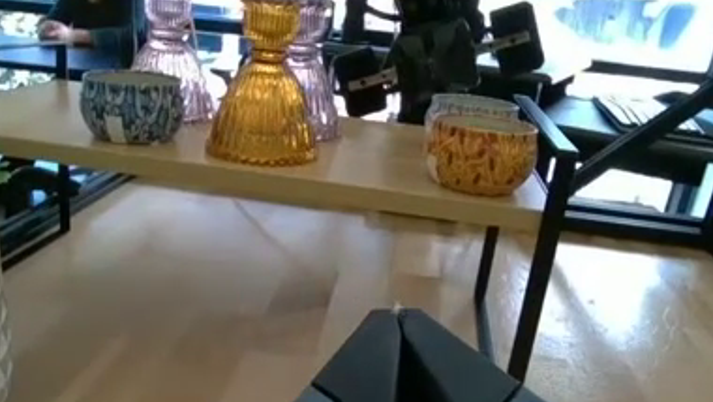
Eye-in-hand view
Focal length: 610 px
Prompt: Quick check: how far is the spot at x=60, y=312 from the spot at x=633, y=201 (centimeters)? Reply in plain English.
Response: roughly 71.9 centimeters

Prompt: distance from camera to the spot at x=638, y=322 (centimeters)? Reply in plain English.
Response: It's 53.6 centimeters away.

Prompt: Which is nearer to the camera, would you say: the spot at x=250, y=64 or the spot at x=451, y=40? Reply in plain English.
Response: The spot at x=250, y=64, by the look of it.

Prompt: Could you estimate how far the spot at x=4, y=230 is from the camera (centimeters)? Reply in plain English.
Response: Maybe 52.9 centimeters.

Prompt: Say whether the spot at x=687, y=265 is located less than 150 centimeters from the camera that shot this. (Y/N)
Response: Y

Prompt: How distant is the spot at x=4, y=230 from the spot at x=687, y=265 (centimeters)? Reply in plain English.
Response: approx 70.5 centimeters

